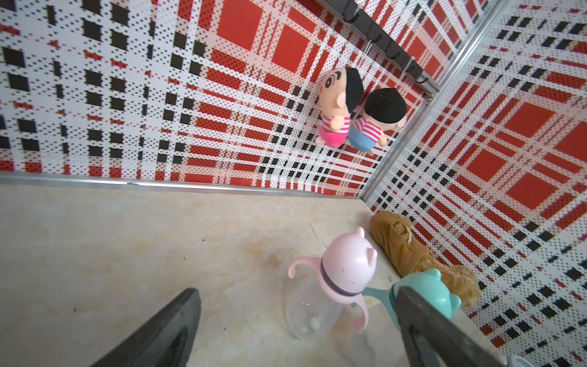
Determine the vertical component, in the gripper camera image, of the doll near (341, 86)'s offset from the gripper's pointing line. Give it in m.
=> up: 0.059 m
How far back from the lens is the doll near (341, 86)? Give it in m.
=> approximately 0.440 m
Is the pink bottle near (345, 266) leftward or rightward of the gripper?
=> right
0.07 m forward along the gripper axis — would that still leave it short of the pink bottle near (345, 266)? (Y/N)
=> Y
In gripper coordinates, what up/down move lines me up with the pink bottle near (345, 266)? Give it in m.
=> down: 0.118 m
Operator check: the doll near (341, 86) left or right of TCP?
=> right
